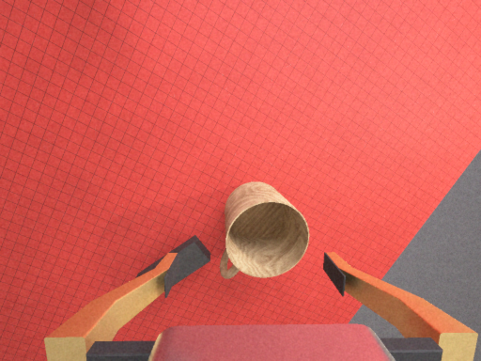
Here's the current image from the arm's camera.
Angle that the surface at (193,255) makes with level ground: 0 degrees
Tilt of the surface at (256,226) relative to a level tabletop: 0 degrees
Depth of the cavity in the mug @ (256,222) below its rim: 3 inches
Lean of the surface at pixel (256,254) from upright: 2 degrees
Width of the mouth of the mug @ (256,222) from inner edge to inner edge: 4 inches
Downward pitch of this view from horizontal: 74 degrees
